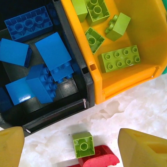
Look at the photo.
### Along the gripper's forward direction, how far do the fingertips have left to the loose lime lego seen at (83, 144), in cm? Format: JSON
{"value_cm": 9.1}

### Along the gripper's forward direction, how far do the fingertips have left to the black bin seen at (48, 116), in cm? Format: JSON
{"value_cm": 8.2}

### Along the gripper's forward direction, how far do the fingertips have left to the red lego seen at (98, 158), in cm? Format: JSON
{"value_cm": 7.2}

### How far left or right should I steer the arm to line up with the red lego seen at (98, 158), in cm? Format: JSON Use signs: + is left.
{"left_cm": -4.4}

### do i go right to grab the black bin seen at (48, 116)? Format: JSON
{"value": false}

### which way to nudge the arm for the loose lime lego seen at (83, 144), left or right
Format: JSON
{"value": "right"}

